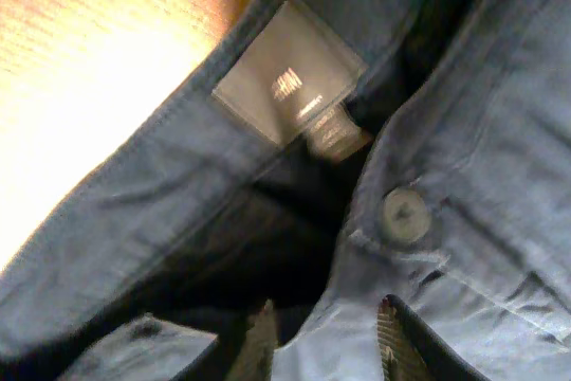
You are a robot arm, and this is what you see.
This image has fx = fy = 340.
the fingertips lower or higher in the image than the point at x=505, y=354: higher
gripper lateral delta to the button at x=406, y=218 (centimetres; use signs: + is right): 3.4
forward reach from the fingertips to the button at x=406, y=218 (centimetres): 5.2
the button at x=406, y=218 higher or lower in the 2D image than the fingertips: higher
